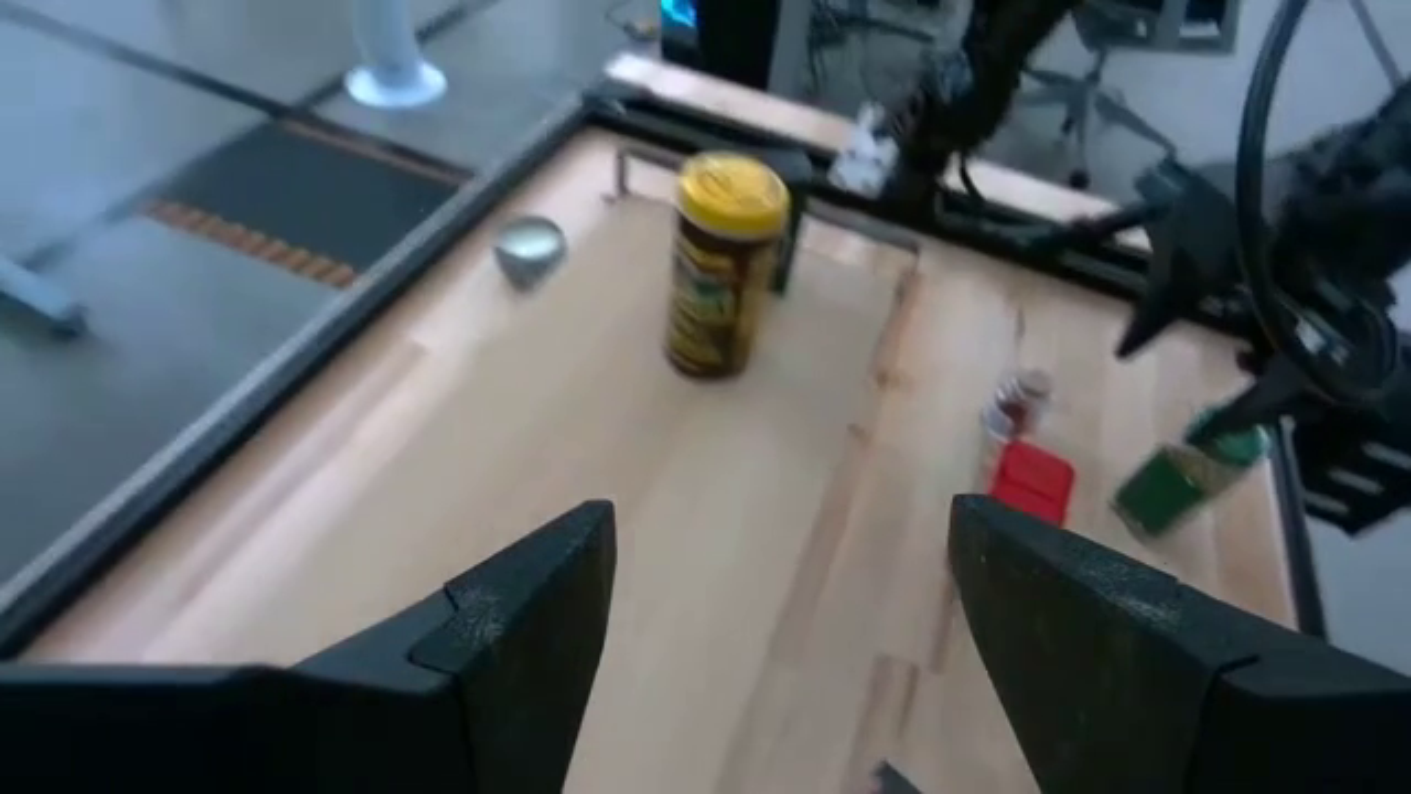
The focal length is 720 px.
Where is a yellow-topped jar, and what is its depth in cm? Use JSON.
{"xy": [733, 195], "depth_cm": 31.2}
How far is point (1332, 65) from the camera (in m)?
3.24
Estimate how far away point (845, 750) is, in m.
0.41
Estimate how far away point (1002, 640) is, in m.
0.09
